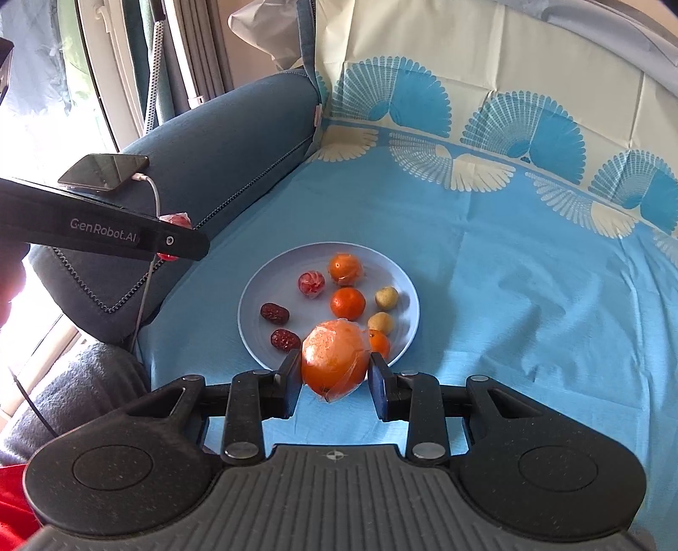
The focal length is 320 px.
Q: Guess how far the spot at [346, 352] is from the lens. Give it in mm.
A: 130 millimeters
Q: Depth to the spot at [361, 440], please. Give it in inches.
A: 10.6 inches
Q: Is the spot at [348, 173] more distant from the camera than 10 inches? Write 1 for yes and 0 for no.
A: 1
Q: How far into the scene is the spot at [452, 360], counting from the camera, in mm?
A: 310 millimeters
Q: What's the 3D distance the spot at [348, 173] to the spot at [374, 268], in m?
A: 0.267 meters
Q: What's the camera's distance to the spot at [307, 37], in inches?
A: 22.4 inches
